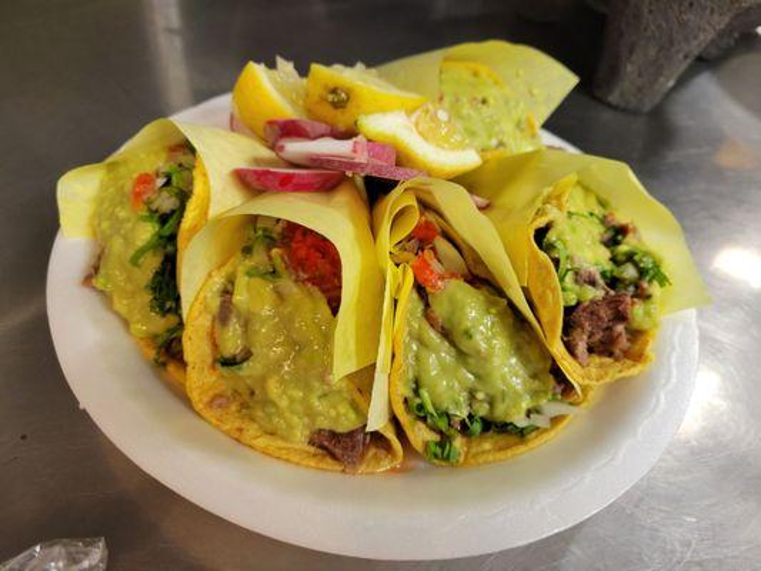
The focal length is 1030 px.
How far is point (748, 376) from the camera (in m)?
0.459
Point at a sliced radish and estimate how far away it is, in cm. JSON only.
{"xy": [367, 169], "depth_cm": 36.2}
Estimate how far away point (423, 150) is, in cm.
38.0
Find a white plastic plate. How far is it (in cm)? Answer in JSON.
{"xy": [361, 501], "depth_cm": 34.2}
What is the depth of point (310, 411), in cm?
34.9
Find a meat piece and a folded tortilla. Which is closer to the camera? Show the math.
Meat piece: at (598, 327), depth ≈ 37.3 cm
Folded tortilla: at (349, 319), depth ≈ 33.9 cm
Depths: 33.9 < 37.3
Closer: folded tortilla
